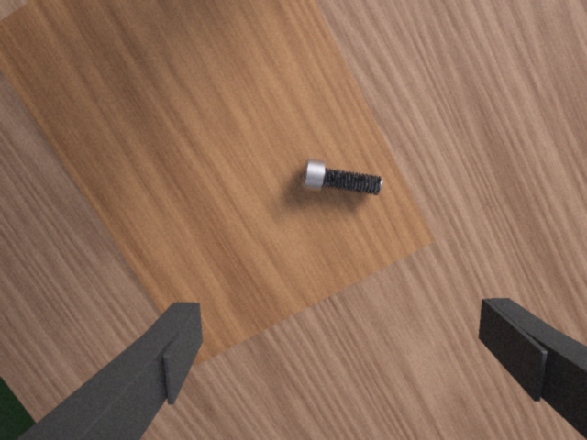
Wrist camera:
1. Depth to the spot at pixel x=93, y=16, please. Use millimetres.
I'd say 283 millimetres.
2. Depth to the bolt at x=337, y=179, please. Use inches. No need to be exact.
Its depth is about 11 inches.
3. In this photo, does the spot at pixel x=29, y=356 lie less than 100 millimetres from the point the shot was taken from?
no
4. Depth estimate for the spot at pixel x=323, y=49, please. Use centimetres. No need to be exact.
Maybe 29 centimetres.
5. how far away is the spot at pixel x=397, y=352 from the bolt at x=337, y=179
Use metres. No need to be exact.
That's roughly 0.17 metres.
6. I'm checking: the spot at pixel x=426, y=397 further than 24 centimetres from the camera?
yes
